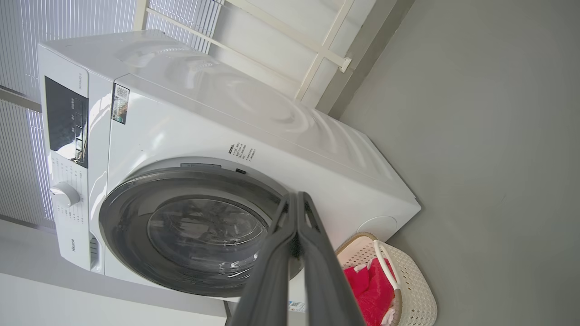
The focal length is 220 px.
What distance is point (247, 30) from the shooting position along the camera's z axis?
40.05 inches

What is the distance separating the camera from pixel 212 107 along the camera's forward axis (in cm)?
41.4

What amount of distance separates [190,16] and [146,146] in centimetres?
83.3

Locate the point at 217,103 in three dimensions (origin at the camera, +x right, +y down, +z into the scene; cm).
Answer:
(-13.8, -11.7, 43.4)

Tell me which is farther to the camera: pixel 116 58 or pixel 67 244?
pixel 67 244

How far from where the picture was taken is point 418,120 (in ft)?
2.074

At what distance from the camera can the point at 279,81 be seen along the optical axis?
1112 millimetres

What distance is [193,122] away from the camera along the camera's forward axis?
0.384 m

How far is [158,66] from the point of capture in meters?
0.437

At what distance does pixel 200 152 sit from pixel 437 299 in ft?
1.793

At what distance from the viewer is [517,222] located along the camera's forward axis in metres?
0.354

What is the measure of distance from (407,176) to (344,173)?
24.7 centimetres

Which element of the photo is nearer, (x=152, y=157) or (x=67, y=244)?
(x=152, y=157)

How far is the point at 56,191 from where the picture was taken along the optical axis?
42.4 cm

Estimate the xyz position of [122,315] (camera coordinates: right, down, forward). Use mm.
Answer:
(-1044, 966, 1350)

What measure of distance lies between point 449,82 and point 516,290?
1.574 ft

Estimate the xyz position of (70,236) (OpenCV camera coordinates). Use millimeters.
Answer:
(-518, 175, 506)

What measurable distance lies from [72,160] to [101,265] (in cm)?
33.1

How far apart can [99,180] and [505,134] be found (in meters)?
0.796

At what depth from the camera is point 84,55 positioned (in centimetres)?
34.7

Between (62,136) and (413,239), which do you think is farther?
(413,239)
